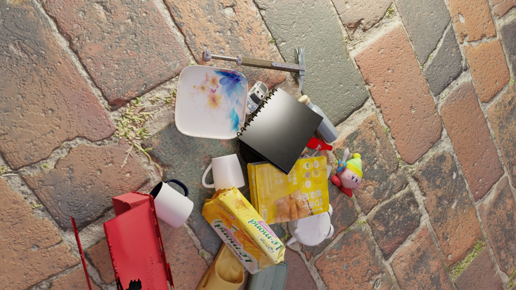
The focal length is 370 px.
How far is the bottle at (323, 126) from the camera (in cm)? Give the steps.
Edge pixels: (300, 96), (334, 140)
True size ≈ 16.9 cm
Size in pixels = √((334 − 300)² + (140 − 96)²) = 56 px
Depth = focal length × true size / size in pixels = 370 × 16.9 / 56 = 111.7 cm
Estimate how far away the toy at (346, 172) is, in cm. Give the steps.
Edge pixels: (359, 153), (341, 190)
True size ≈ 13.3 cm
Size in pixels = √((359 − 341)² + (190 − 153)²) = 41 px
Depth = focal length × true size / size in pixels = 370 × 13.3 / 41 = 120.0 cm
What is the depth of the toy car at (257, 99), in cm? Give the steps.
Edge pixels: (266, 85), (245, 113)
True size ≈ 9.6 cm
Size in pixels = √((266 − 245)² + (113 − 85)²) = 35 px
Depth = focal length × true size / size in pixels = 370 × 9.6 / 35 = 101.5 cm
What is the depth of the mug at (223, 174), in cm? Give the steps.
Edge pixels: (201, 178), (244, 178)
True size ≈ 11.4 cm
Size in pixels = 244 − 201 = 43 px
Depth = focal length × true size / size in pixels = 370 × 11.4 / 43 = 98.1 cm
